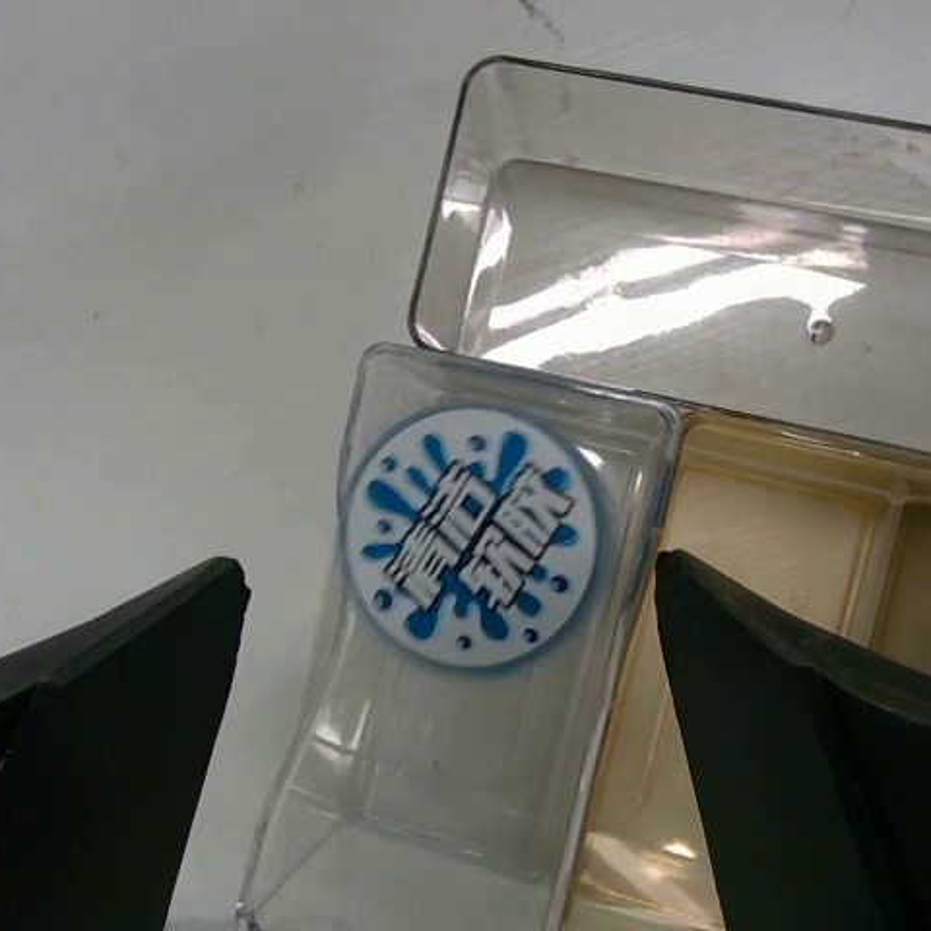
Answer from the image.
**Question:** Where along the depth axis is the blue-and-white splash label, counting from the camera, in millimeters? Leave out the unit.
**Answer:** 177

